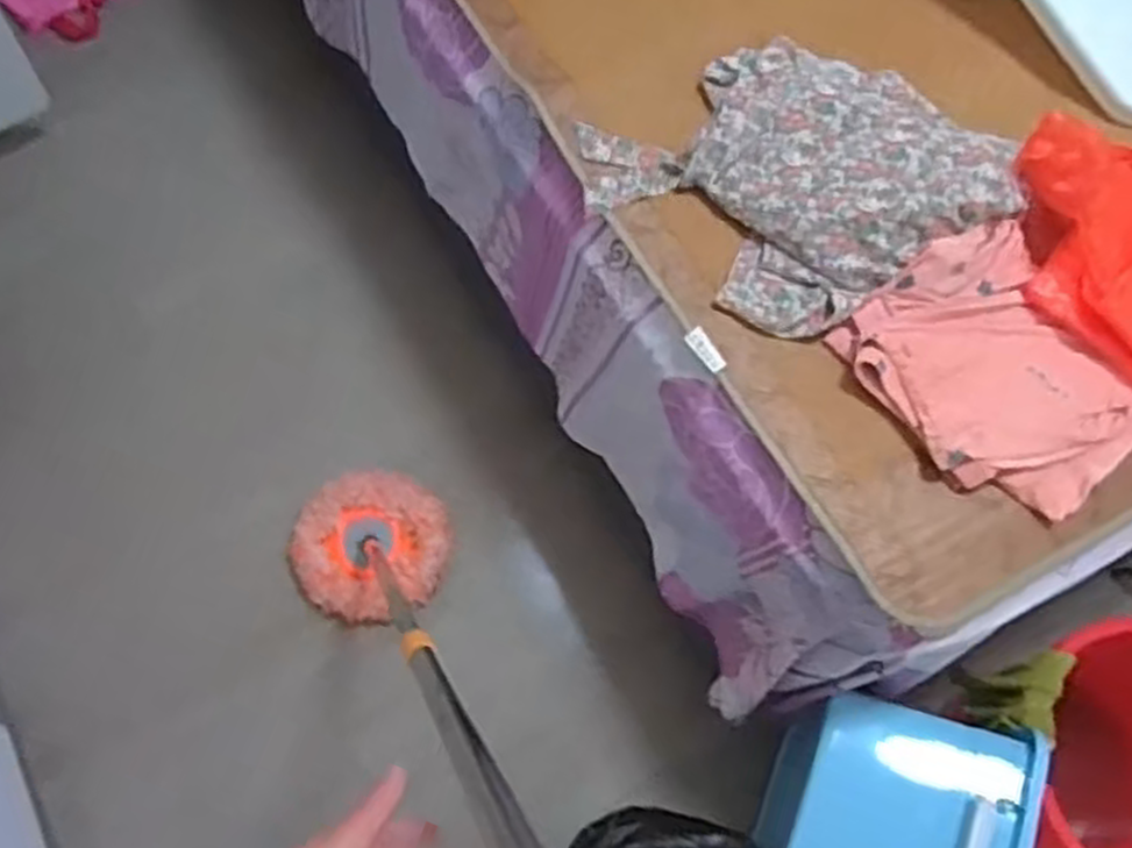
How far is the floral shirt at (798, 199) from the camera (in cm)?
92.5
